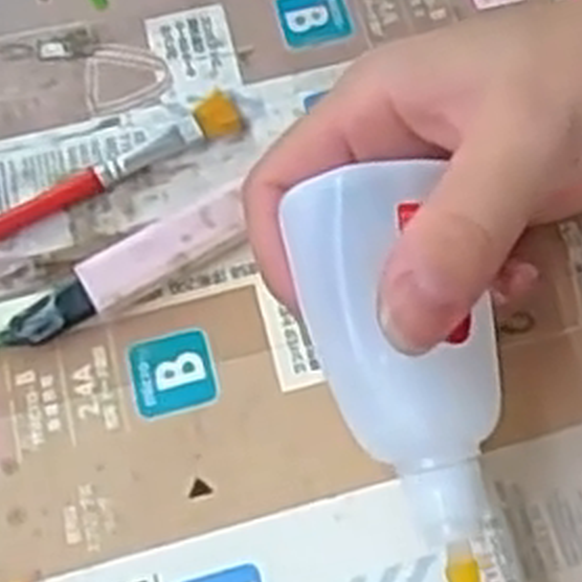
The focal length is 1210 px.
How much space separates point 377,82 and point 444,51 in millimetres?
16

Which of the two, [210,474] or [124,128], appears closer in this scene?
[210,474]

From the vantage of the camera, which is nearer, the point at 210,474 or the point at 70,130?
the point at 210,474

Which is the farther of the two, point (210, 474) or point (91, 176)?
point (91, 176)

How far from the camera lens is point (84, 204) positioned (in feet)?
1.082

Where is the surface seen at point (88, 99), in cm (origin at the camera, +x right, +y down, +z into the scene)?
(-5.8, -5.5, 34.5)

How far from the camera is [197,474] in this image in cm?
30.0

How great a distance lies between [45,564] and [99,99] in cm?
12.8

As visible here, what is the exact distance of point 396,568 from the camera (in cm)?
28.8

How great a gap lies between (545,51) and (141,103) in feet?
0.430

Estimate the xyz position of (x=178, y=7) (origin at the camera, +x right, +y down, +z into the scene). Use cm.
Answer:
(-3.4, -8.4, 35.7)

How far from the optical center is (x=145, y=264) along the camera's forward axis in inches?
12.29

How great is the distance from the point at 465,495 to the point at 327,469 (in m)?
0.054

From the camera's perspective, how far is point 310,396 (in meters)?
0.306

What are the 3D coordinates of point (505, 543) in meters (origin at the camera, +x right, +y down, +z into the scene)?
(0.050, 0.058, 0.290)

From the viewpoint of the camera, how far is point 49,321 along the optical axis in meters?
0.310

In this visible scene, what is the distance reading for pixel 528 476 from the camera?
0.967ft

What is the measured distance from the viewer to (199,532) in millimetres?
295

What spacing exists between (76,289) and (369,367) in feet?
0.312

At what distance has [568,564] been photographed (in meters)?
0.287
